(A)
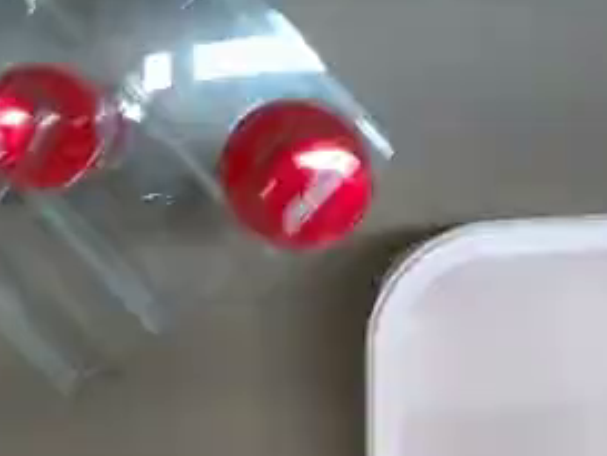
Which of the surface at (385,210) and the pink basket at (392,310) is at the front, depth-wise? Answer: pink basket at (392,310)
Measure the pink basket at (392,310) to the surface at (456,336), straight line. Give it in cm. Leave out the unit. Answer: 16.0
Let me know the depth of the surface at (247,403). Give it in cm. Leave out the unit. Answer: 56.7
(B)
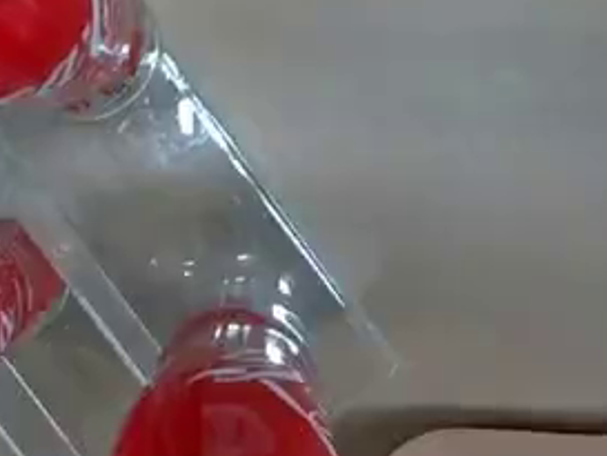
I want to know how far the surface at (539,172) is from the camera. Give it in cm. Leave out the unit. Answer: 44.2
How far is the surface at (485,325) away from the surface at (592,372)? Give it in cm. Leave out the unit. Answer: 6.1
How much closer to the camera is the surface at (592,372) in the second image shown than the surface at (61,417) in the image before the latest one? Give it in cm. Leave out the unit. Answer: 10.7
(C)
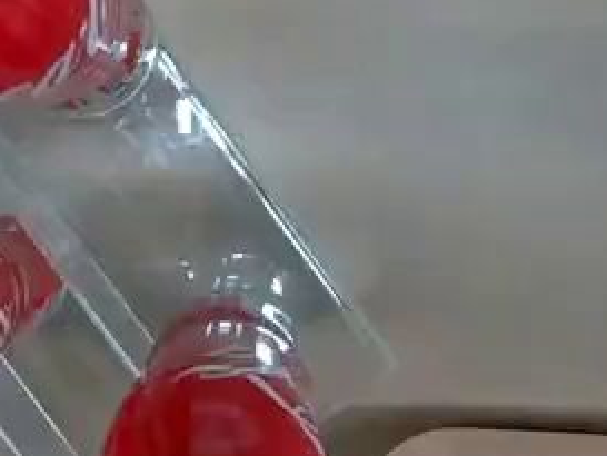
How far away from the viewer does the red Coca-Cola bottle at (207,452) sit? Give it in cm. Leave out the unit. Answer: 16.2
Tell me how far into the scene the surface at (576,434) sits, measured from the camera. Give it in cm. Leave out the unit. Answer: 44.9
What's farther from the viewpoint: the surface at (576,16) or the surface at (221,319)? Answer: surface at (576,16)
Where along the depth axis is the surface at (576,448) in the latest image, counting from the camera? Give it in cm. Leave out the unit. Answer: 41.7
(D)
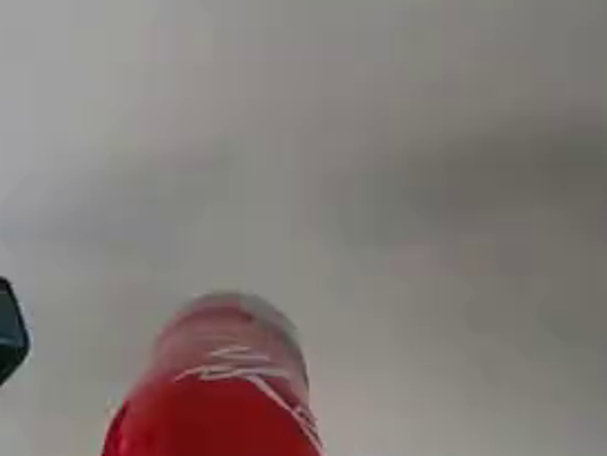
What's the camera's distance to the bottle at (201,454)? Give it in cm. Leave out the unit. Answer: 16.1
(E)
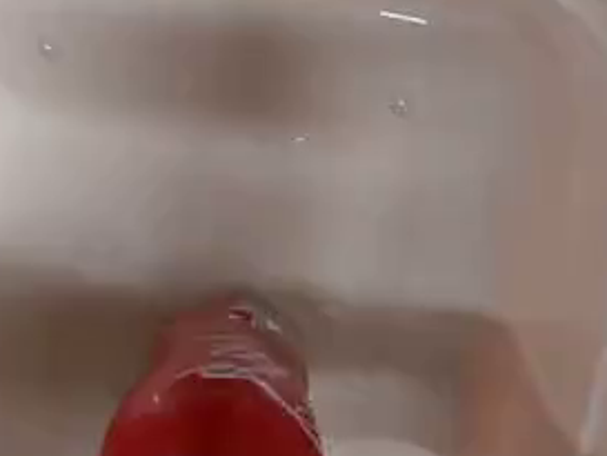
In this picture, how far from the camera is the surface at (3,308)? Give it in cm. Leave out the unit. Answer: 29.8
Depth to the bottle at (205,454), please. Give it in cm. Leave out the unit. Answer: 16.4
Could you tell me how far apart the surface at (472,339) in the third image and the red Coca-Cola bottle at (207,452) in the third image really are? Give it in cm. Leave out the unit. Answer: 30.8
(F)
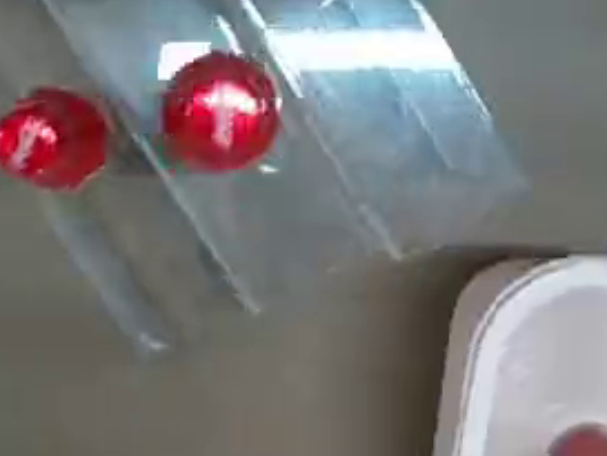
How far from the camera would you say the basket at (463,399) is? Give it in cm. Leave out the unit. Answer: 46.1
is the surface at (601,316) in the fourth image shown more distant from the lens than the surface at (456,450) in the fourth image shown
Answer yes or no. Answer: no
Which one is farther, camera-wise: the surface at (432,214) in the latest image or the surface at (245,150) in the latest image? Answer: surface at (432,214) in the latest image
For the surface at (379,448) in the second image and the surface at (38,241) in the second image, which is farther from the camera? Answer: surface at (379,448) in the second image
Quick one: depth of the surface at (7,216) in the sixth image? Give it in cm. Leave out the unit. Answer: 55.8
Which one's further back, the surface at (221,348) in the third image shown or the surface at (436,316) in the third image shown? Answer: surface at (436,316) in the third image shown
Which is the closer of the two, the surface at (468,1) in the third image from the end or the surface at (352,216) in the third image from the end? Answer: surface at (468,1) in the third image from the end
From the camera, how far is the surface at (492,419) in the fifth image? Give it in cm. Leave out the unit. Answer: 27.9
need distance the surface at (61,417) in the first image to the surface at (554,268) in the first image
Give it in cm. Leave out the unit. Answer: 33.7
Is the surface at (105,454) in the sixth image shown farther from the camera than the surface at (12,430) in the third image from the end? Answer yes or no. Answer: no
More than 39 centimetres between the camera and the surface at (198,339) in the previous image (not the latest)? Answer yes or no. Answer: no
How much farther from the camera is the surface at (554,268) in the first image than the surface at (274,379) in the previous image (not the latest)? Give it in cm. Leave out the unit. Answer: 37.1
